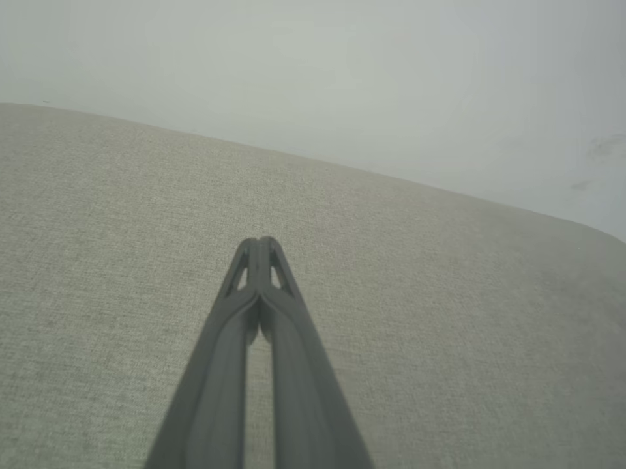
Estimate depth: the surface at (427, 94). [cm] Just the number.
60.8
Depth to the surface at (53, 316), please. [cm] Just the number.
17.1
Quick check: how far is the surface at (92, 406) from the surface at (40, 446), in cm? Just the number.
2.5
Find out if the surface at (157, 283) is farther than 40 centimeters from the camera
nope
